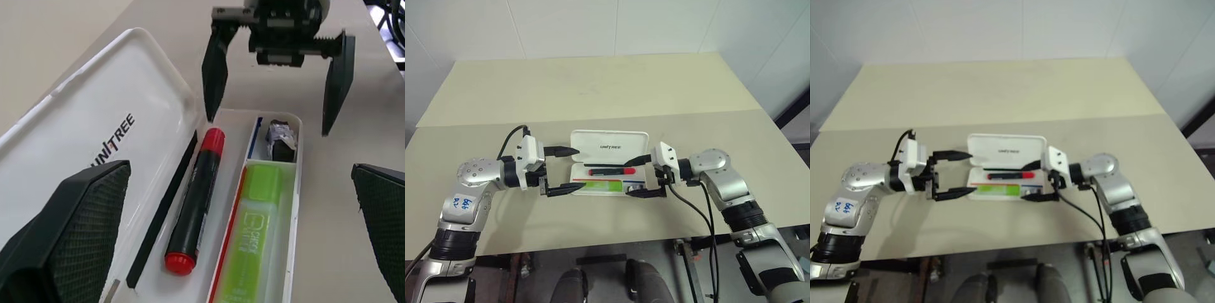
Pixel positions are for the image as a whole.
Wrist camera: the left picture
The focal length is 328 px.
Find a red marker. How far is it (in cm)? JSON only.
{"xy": [196, 201], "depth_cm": 21.1}
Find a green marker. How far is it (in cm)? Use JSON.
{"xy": [247, 262], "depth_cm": 18.1}
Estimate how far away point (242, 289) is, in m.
0.171
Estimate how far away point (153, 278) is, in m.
0.186
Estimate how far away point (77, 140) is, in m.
0.176
